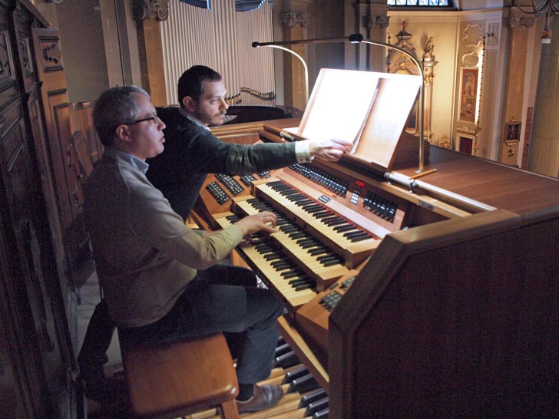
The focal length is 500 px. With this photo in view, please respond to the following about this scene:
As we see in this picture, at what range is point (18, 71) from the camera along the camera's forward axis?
2.22m

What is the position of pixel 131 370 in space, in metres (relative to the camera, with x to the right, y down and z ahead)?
(-0.53, 0.57, 1.81)

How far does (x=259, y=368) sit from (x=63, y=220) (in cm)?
185

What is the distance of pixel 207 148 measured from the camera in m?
2.47

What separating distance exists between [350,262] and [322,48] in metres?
8.01

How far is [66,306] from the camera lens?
2838 millimetres

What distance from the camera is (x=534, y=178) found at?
2.16 m

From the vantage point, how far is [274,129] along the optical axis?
355cm

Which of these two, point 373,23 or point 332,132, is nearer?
point 332,132

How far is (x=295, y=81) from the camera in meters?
8.45

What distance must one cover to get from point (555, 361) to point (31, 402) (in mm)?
1858

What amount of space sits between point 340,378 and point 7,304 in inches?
40.2

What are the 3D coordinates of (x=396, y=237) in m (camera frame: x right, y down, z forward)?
(0.36, 0.09, 1.56)

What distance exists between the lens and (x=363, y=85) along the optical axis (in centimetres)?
260

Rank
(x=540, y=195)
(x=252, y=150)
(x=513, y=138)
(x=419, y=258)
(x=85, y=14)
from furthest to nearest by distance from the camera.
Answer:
(x=513, y=138), (x=85, y=14), (x=252, y=150), (x=540, y=195), (x=419, y=258)

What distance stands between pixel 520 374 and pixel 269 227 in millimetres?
1189

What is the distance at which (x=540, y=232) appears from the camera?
1702 mm

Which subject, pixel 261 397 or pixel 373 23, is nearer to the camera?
pixel 261 397

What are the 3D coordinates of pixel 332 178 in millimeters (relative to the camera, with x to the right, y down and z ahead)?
(301, -178, 2876)

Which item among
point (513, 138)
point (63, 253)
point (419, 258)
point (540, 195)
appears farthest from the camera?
point (513, 138)

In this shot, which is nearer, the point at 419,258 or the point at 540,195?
the point at 419,258

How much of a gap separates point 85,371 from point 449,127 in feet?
41.3

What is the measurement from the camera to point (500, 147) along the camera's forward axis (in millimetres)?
11928
